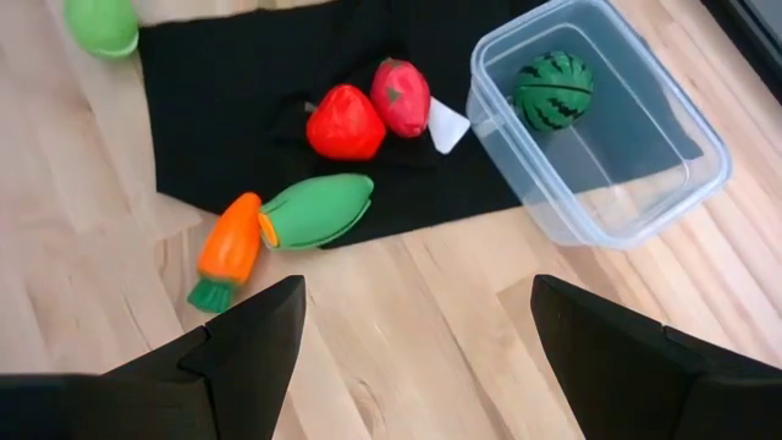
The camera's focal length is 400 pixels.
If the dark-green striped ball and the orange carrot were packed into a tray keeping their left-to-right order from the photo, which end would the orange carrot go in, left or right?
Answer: Left.
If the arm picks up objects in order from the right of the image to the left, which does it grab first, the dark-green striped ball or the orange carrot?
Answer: The dark-green striped ball.
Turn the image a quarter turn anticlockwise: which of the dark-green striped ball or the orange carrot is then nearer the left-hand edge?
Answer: The dark-green striped ball.
